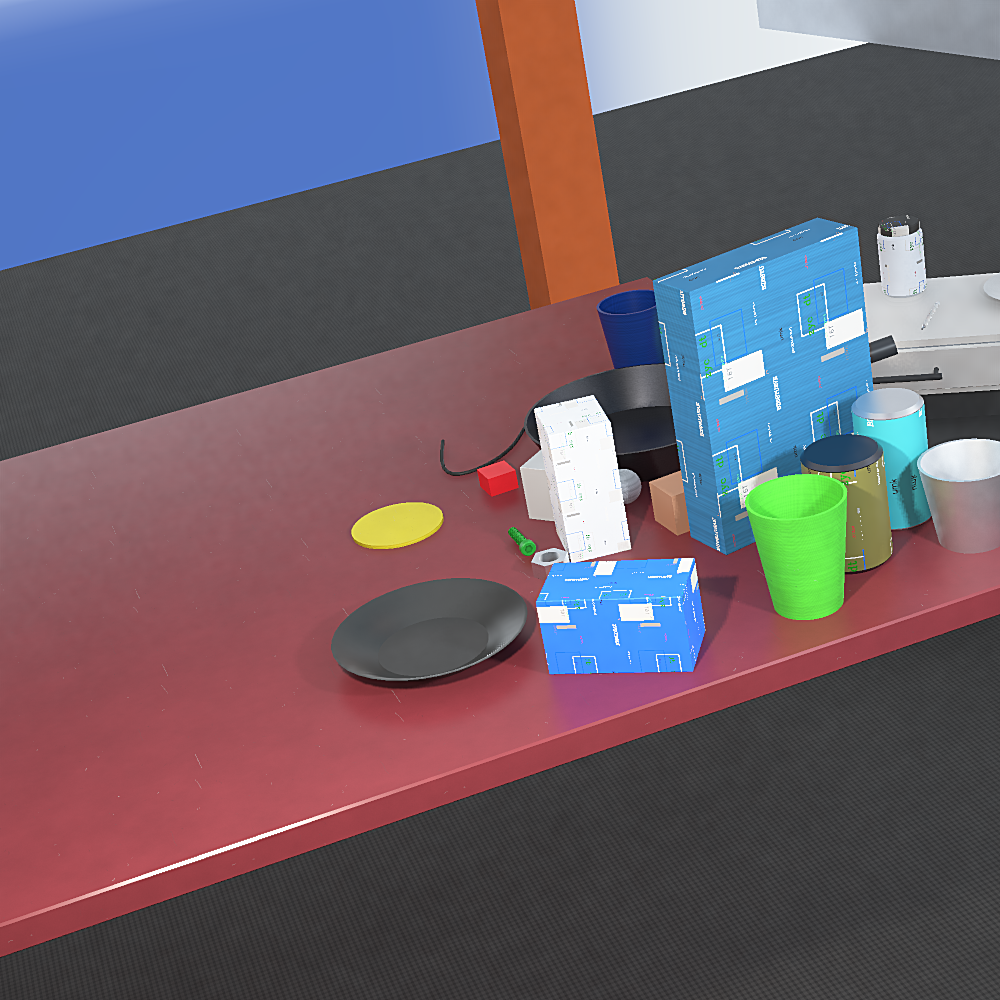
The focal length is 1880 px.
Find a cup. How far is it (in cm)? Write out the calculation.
Location: (964, 501)
Endpoints: (958, 440), (958, 552)
Size in the image = 552 - 440 = 112 px
Physical size ≈ 10.7 cm
Depth = focal length × physical size / size in the image = 1880 × 10.7 / 112 = 179.6 cm
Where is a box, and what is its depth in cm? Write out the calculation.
Location: (621, 616)
Endpoints: (539, 620), (702, 614)
Size in the image = √((702 - 539)² + (620 - 614)²) = 163 px
Physical size ≈ 14.3 cm
Depth = focal length × physical size / size in the image = 1880 × 14.3 / 163 = 164.9 cm
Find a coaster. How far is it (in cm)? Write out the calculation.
Location: (397, 525)
Endpoints: (352, 537), (442, 514)
Size in the image = √((442 - 352)² + (537 - 514)²) = 93 px
Physical size ≈ 9.7 cm
Depth = focal length × physical size / size in the image = 1880 × 9.7 / 93 = 196.1 cm
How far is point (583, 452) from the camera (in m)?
1.779
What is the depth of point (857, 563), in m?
1.699
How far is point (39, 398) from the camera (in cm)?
482.4
